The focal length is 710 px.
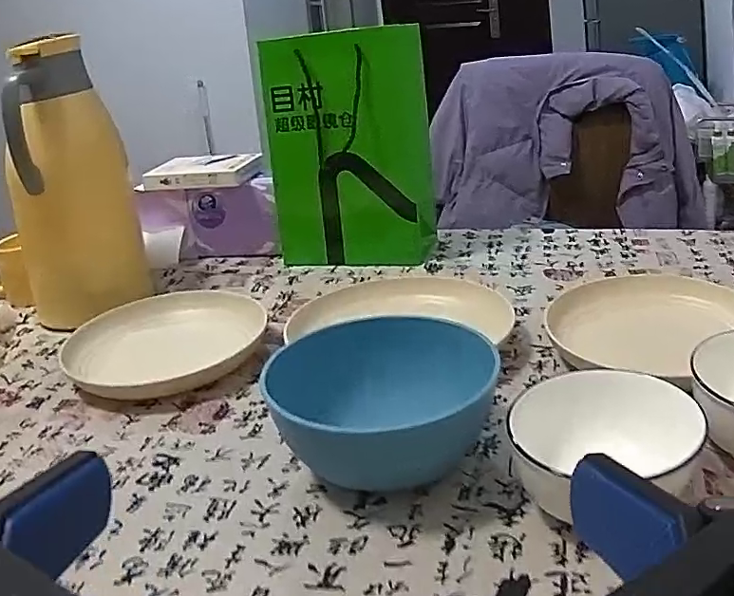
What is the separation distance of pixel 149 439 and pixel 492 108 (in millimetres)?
1103

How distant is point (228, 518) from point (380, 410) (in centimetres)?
13.5

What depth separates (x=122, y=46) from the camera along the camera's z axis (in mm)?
3082

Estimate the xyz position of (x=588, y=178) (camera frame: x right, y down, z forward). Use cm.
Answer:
(45.0, -24.0, 137.5)

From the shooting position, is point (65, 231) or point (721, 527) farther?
point (65, 231)

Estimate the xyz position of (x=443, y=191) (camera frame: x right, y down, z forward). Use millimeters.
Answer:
(162, -223, 1468)

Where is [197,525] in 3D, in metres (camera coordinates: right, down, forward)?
(-0.106, 0.144, 0.423)

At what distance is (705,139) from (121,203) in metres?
1.869

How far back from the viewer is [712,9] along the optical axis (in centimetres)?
260.7

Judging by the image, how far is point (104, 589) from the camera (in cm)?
36.7

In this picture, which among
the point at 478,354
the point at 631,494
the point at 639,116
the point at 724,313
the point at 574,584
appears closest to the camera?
the point at 631,494

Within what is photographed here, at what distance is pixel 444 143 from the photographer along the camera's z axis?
1.458m

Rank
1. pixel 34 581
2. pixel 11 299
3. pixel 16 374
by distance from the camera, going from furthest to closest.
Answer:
pixel 11 299 → pixel 16 374 → pixel 34 581

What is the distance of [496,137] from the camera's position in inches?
55.35

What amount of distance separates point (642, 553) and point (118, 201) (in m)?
0.721

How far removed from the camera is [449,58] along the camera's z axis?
4.953 metres

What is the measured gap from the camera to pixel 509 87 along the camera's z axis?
139.9cm

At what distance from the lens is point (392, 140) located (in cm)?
77.9

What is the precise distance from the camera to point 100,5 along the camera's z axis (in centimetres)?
302.7

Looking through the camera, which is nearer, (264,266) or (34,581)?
(34,581)

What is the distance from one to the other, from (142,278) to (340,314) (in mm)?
247

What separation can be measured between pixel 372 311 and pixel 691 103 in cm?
196.8
